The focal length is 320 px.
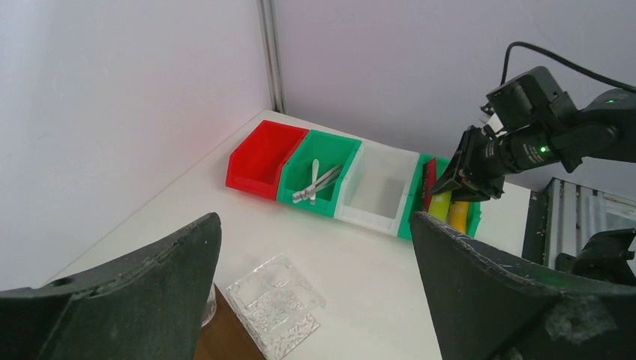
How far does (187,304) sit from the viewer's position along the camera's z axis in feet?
0.360

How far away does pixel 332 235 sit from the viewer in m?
0.611

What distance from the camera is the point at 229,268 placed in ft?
1.856

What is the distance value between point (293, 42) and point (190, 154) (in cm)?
38.3

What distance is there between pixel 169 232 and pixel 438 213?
0.505 m

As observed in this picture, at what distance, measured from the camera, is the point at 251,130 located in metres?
0.866

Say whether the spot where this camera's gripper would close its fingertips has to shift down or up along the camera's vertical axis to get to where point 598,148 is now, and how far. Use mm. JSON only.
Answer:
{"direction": "up", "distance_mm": 53}

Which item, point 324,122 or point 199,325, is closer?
point 199,325

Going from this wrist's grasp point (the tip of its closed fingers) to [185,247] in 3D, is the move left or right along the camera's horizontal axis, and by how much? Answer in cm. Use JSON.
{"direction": "left", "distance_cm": 4.4}

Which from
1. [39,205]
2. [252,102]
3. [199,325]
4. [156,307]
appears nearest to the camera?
[156,307]

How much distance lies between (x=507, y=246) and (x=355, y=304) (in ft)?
0.998

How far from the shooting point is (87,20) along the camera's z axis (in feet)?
1.562

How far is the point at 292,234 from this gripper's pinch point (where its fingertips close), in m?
0.476

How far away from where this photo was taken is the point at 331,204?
0.605 m

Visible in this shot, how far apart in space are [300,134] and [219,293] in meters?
0.381

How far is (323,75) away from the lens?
839mm

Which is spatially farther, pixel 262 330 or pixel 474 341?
pixel 262 330

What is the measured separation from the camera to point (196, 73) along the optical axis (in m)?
0.684

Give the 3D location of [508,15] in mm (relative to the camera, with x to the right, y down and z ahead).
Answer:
(341, -299, 575)

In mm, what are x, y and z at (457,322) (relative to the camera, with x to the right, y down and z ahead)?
(43, 45, 101)

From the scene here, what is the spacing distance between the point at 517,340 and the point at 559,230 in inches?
26.46

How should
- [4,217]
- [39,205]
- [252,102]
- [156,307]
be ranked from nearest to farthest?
[156,307]
[4,217]
[39,205]
[252,102]

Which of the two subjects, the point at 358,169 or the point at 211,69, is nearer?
the point at 358,169

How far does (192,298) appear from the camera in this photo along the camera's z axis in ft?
0.375

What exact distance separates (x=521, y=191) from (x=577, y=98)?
0.664 ft

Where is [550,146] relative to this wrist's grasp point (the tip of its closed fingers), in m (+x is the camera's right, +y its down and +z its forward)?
(0.280, -0.059, 0.235)

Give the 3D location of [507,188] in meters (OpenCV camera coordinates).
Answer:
(0.403, 0.016, 0.688)
